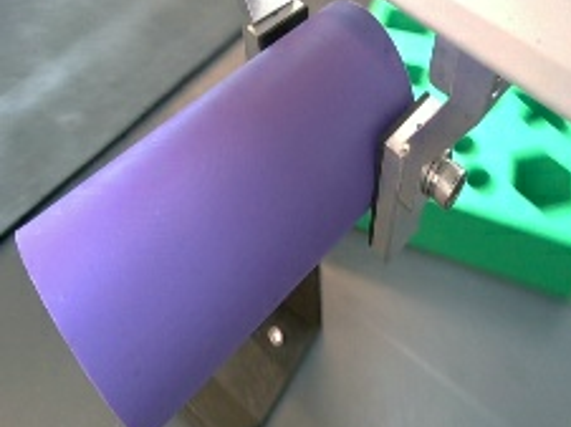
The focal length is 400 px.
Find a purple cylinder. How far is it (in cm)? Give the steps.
Location: (160, 266)
Edges: (68, 345), (410, 97)
Apparent size = sqrt((410 - 68)**2 + (345 - 97)**2) = 422 px
Real size ~ 10.5 cm
Distance = focal length * real size / apparent size = 400 * 10.5 / 422 = 10.0 cm
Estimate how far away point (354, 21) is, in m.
0.12
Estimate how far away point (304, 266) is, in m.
0.12
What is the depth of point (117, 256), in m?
0.09
